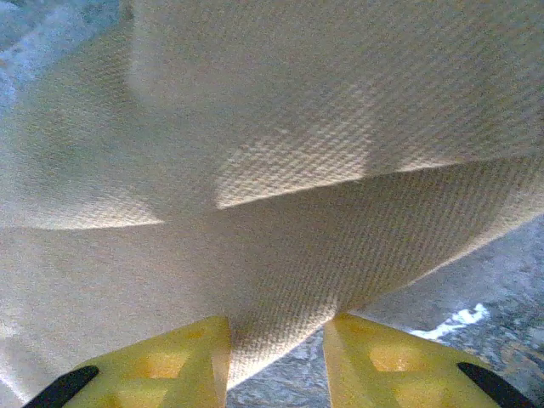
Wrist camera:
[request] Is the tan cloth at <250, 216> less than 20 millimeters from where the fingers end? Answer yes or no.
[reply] no
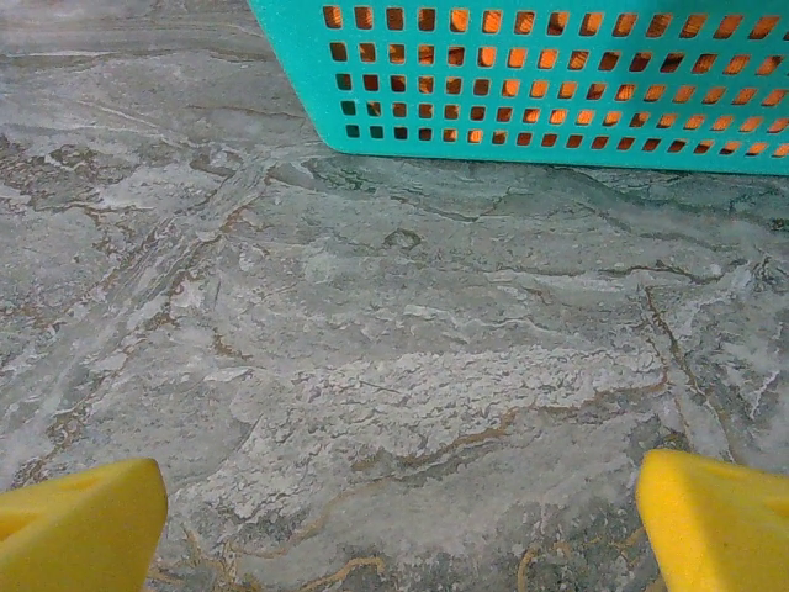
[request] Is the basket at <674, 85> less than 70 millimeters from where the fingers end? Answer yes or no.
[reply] no
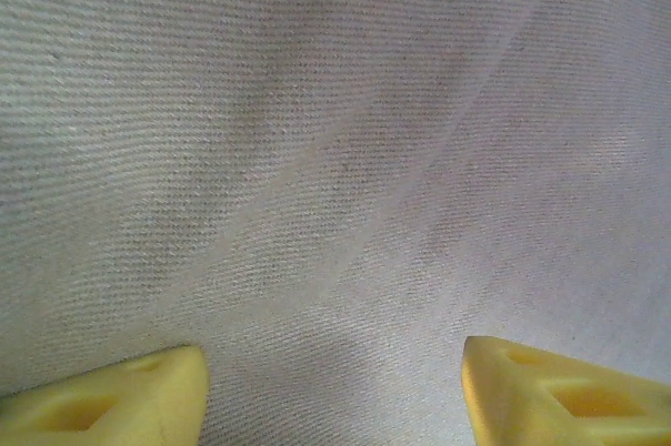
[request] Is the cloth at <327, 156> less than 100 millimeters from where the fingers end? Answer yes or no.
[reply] yes
